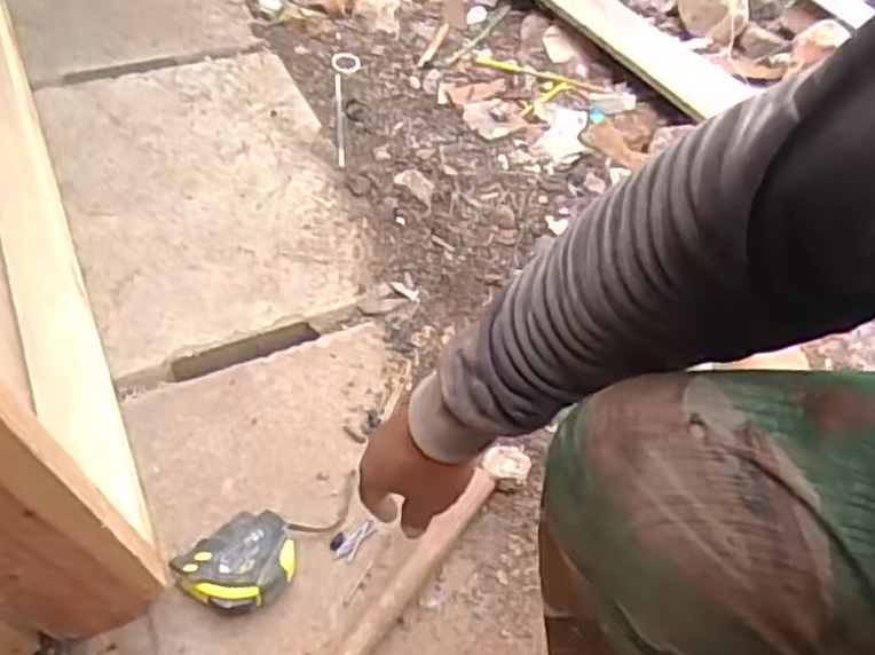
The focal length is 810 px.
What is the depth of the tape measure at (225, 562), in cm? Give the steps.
Opposite edges: (183, 593), (286, 522)
Real size ~ 12.6 cm
Size in the image = sqrt((286 - 183)**2 + (593 - 522)**2) = 125 px
Distance = focal length * real size / size in the image = 810 * 12.6 / 125 = 81.6 cm
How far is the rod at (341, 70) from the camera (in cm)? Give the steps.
Opposite edges: (344, 51), (344, 167)
Real size ~ 18.9 cm
Size in the image = 167 - 51 = 116 px
Distance = focal length * real size / size in the image = 810 * 18.9 / 116 = 132.0 cm
